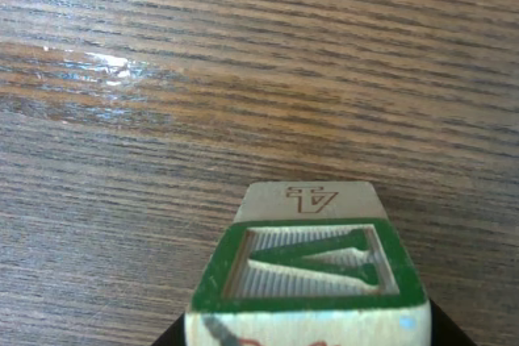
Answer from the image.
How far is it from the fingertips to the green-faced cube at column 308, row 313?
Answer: 1.6 in.
